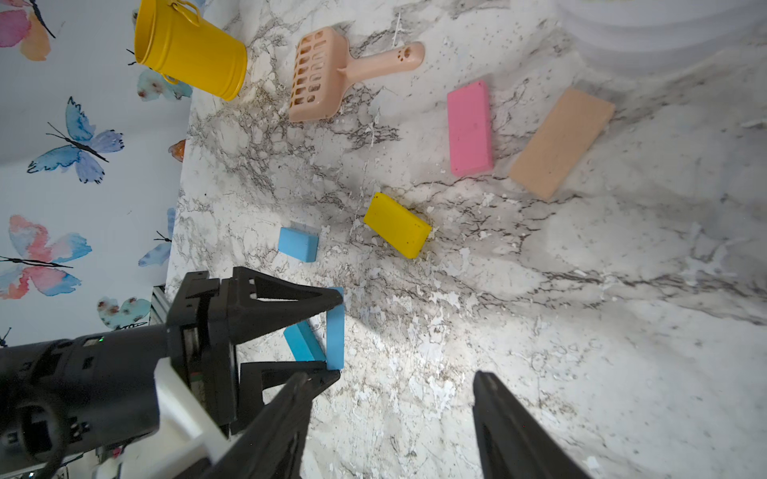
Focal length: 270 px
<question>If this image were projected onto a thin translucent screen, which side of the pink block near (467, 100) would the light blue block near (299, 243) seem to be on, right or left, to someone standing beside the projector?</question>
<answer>left</answer>
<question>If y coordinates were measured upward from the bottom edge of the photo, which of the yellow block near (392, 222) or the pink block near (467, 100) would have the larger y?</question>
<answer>the pink block</answer>
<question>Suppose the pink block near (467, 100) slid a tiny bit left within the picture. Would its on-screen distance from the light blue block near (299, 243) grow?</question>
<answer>no</answer>
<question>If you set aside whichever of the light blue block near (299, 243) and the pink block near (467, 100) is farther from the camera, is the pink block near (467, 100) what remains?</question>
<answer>yes</answer>
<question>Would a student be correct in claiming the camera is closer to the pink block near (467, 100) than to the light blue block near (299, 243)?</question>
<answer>yes</answer>
